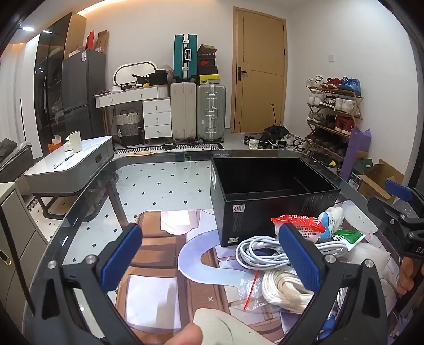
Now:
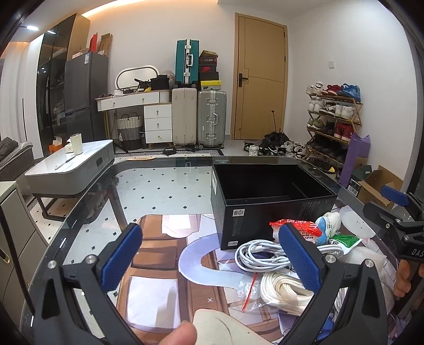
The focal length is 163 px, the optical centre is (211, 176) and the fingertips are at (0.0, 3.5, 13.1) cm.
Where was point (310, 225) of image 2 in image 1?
[313, 220]
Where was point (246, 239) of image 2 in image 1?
[247, 235]
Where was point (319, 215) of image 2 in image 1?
[322, 210]
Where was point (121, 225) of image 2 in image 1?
[121, 222]
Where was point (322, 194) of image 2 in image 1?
[324, 188]
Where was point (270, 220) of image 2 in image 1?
[272, 216]
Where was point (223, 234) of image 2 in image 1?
[223, 231]
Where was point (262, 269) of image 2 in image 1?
[263, 266]
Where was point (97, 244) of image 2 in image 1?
[98, 242]
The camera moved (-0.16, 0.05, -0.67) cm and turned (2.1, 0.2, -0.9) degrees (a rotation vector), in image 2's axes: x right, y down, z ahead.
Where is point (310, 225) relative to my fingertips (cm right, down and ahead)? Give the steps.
Match in image 1: (313, 220)
Lens distortion: too large to triangulate
Depth ≈ 14.8 cm
Right of the camera ≈ 10.9 cm
Down from the camera ≈ 5.3 cm
From the fingertips = (right, down, depth) - fingertips = (10.9, 5.3, 14.8) - (0.0, 3.5, 13.1) = (10.9, 1.8, 1.7) cm
Would closing now pinch that exact spot? no
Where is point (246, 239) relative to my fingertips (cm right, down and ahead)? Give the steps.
Match in image 1: (247, 235)
Lens distortion: small
Without the rotation = (247, 235) rotated by (-2.1, -0.2, 0.9) degrees = (246, 242)
Disparity in y = 242 - 239 = 3 px, too small to triangulate
Depth ≈ 18.7 cm
Right of the camera ≈ 4.4 cm
Down from the camera ≈ 7.7 cm
From the fingertips = (right, down, depth) - fingertips = (4.4, 7.7, 18.7) - (0.0, 3.5, 13.1) = (4.4, 4.2, 5.6) cm
Would closing now pinch that exact spot? no
